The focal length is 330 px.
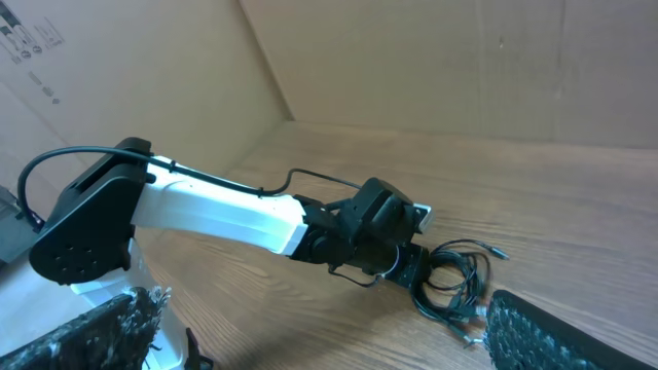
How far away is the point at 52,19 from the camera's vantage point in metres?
0.752

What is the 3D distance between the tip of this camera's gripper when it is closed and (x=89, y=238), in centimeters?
29.6

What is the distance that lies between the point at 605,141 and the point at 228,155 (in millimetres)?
1020

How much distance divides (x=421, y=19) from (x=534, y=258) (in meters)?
0.525

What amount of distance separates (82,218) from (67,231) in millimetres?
18

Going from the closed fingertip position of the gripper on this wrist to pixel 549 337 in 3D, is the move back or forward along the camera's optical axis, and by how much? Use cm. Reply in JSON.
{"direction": "back", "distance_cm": 2.6}

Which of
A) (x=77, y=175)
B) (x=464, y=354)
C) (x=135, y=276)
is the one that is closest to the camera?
(x=135, y=276)

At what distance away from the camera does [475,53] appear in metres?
0.693

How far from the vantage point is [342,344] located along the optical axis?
550 millimetres

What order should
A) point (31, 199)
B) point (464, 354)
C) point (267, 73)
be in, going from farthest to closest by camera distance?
point (267, 73), point (31, 199), point (464, 354)

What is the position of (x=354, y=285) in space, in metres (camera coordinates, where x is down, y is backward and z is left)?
(0.193, -0.629, -0.053)

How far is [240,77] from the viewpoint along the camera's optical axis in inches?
44.80

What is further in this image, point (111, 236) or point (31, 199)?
point (31, 199)

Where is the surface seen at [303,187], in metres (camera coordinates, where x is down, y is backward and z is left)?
(0.012, -0.920, 0.061)

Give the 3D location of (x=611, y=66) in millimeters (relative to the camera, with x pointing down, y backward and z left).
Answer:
(-202, -572, -494)

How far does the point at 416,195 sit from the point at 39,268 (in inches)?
25.30

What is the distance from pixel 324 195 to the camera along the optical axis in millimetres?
861

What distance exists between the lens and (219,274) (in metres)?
0.780

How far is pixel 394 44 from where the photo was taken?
79.4 cm

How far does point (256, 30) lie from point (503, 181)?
84.7 cm

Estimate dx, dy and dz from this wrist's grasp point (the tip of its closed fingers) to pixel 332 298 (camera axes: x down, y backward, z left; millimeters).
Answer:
(182, -530, -12)

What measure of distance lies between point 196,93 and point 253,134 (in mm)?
248

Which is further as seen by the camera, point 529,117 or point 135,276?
point 529,117

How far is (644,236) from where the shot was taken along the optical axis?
0.507m

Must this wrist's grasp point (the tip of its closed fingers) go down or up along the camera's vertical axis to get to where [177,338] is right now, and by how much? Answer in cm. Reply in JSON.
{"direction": "down", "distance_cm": 17.2}

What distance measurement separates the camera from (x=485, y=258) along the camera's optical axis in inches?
22.58

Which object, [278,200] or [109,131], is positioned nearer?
[278,200]
